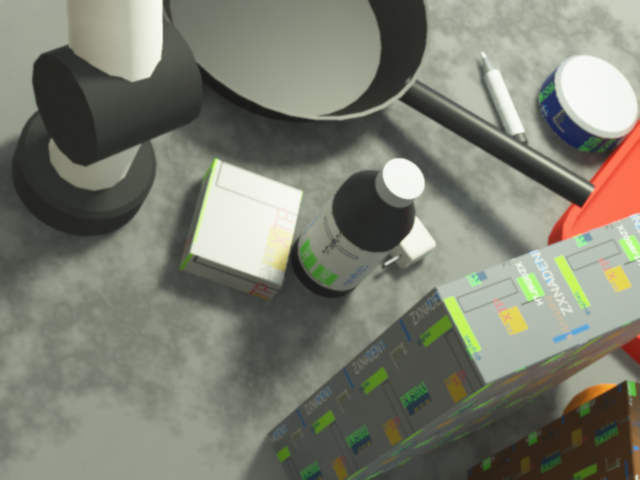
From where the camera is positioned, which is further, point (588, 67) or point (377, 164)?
point (588, 67)

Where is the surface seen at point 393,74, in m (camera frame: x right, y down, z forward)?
(0.061, -0.136, 0.988)

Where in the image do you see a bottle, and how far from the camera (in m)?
[357,228], 0.815 m

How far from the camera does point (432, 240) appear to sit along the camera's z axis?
933 mm

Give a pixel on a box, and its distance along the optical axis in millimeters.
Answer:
(241, 230), 862 millimeters

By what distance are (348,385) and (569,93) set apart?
0.433 m

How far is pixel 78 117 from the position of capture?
73.1 cm

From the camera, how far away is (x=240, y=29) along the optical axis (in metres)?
0.973

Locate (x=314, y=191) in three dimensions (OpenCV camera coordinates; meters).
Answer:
(-0.004, -0.038, 0.936)

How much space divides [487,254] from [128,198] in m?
0.307

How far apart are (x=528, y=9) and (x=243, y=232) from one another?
1.357ft

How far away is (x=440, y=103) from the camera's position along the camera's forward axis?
0.959 meters

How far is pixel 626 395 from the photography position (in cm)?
71.0

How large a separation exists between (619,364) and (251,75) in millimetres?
379

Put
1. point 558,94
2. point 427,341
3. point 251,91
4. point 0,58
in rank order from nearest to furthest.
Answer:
point 427,341 < point 0,58 < point 251,91 < point 558,94

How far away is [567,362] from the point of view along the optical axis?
0.706m

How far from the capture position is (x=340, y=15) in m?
1.020

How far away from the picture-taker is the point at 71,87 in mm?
722

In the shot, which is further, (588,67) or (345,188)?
(588,67)
